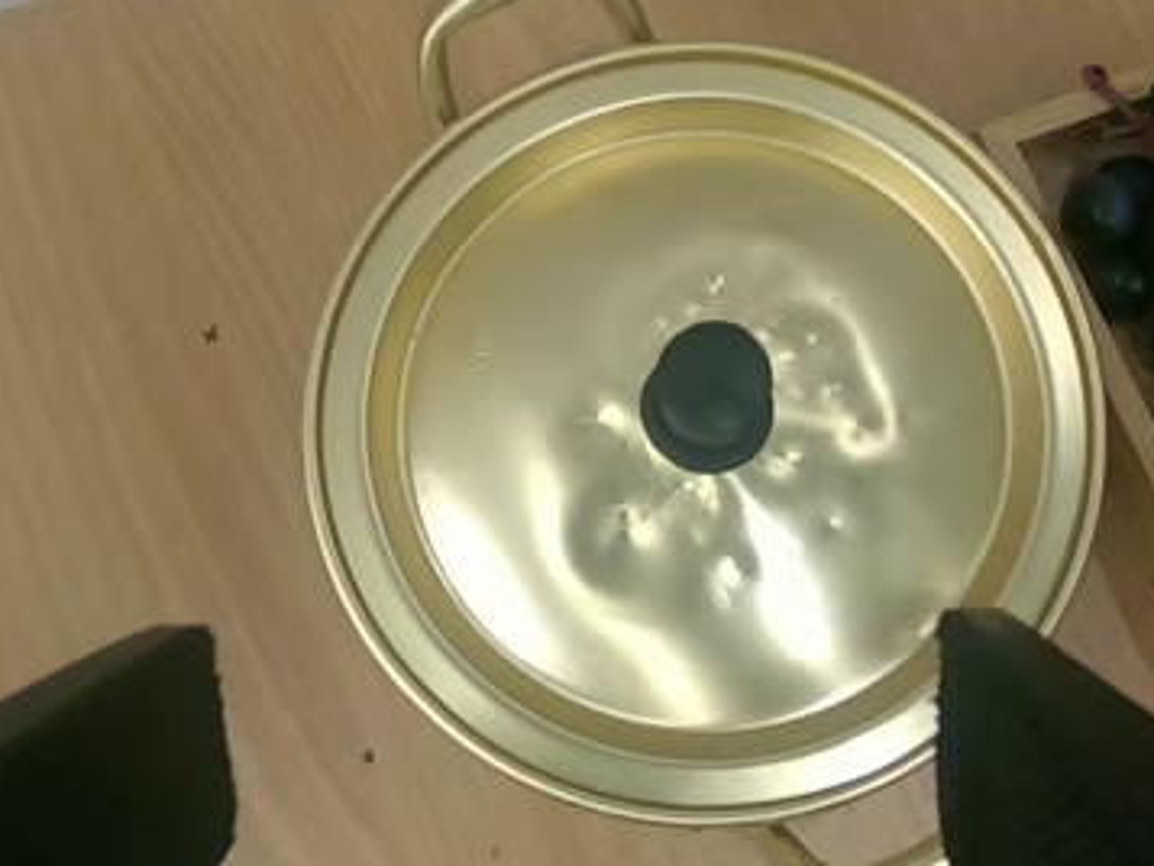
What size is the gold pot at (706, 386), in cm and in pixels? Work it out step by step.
Physical span ~ 16.9 cm
Opposite edges: (337, 277), (1070, 584)
Span in pixels = sqrt((1070 - 337)**2 + (584 - 277)**2) = 795 px
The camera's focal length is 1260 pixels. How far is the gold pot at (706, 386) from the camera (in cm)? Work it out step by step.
Depth = focal length * physical span / span in pixels = 1260 * 16.9 / 795 = 26.8 cm
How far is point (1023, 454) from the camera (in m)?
0.274
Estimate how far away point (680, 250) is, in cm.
27.9
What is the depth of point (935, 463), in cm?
27.1
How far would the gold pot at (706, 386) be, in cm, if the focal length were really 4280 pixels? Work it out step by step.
Depth = focal length * physical span / span in pixels = 4280 * 16.9 / 795 = 91.0 cm
